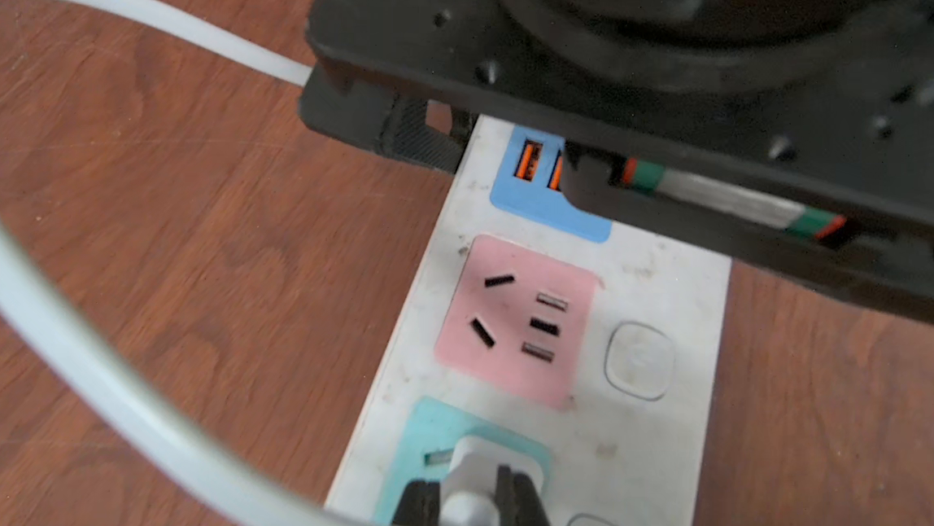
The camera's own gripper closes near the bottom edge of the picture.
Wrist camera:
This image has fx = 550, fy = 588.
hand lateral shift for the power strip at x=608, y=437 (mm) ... 29 to the right
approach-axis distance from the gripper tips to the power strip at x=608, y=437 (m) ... 0.028
